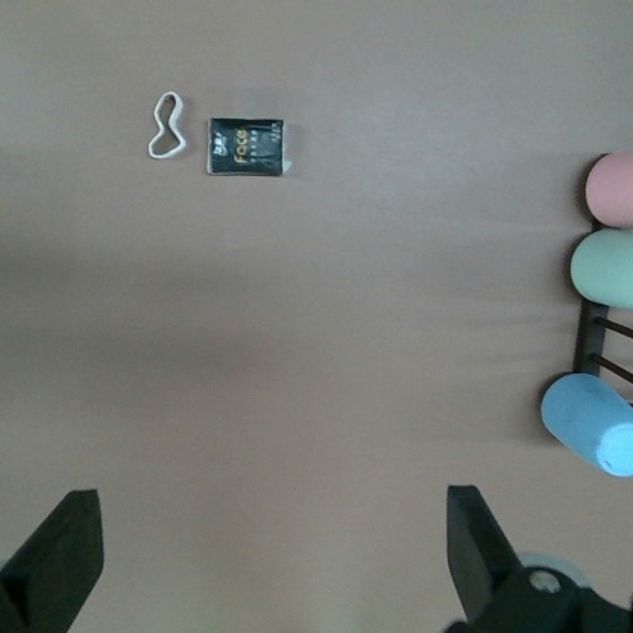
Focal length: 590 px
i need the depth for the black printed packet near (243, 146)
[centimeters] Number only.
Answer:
57.5
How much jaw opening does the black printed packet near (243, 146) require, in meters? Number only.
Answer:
0.070
